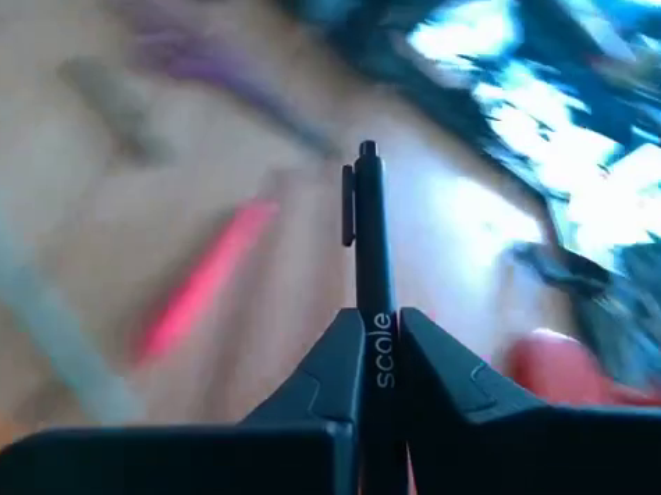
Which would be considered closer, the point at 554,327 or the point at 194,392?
the point at 194,392

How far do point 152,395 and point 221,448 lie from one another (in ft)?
0.675

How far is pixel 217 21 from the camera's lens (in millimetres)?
400

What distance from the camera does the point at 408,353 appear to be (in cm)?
8.3

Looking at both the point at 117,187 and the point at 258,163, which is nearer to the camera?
the point at 117,187

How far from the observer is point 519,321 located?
1.486ft

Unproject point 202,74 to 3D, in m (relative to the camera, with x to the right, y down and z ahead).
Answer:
(-0.100, -0.135, 0.351)

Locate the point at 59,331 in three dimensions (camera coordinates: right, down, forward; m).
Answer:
(-0.125, 0.039, 0.207)

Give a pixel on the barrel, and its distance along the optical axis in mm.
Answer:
(369,296), 102 mm

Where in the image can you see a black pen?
(366, 249)

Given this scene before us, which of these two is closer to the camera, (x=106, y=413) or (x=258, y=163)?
(x=106, y=413)

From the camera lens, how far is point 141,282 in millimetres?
242

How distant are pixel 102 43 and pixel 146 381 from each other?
23.3cm

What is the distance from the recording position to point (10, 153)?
0.769 feet

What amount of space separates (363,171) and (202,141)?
220 mm

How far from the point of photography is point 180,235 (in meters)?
0.270

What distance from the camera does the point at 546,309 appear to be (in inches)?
19.55

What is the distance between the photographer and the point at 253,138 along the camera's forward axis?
1.155 feet

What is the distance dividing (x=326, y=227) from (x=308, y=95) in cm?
15.1
